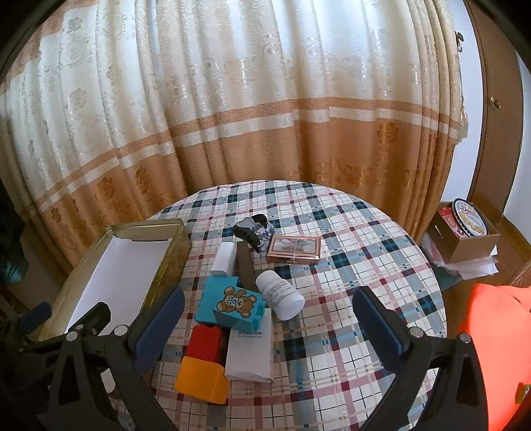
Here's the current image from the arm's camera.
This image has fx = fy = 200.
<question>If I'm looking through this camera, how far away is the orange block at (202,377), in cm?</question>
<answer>Close to 13.4 cm.</answer>
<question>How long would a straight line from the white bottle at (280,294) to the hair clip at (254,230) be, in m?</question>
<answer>Close to 0.124 m.</answer>
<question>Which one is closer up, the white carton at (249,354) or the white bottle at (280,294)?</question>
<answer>Going with the white carton.</answer>
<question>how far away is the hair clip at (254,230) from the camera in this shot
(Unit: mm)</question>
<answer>Its depth is about 302 mm.</answer>
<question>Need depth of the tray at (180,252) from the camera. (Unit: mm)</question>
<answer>Roughly 287 mm.</answer>
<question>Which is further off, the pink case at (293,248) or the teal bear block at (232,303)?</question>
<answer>The more distant is the pink case.</answer>
